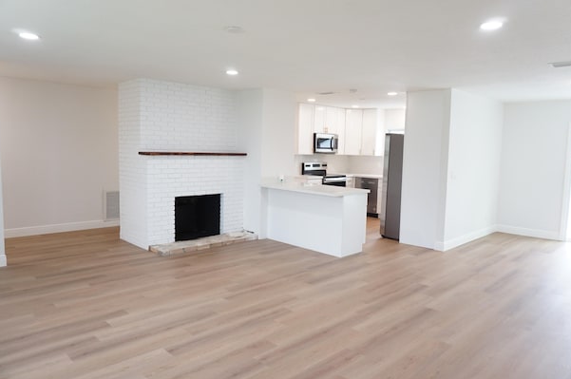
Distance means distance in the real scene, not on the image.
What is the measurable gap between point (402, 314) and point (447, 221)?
2.82 m

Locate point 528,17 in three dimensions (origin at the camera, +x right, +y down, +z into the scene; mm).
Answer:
(1647, -1165, 2626)

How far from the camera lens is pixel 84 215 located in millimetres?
6964

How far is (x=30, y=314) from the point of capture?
11.3ft

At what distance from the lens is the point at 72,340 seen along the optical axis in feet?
9.90

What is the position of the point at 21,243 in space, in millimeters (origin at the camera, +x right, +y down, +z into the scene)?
(-3933, 805, 5864)

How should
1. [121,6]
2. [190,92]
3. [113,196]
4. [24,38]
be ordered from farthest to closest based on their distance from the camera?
[113,196] → [190,92] → [24,38] → [121,6]

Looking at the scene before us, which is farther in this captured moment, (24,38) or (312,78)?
(312,78)

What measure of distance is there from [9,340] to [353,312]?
2831mm

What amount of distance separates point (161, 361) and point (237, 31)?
2559 mm

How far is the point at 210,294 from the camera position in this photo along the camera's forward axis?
403 centimetres

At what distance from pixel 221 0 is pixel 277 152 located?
13.5ft

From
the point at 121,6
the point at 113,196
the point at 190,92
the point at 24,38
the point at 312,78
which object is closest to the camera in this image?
the point at 121,6

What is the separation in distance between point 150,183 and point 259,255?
1.88 m

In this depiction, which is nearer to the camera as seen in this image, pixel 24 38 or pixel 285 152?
pixel 24 38

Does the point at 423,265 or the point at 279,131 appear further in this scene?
the point at 279,131

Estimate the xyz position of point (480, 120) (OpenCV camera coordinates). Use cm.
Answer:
(331, -118, 662)

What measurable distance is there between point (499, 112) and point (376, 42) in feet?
16.6

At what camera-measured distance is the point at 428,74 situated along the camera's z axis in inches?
186

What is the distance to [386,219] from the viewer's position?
684cm

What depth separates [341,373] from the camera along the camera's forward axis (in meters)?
2.65

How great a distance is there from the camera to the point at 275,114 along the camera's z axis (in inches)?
254

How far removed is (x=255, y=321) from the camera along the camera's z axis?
343 cm
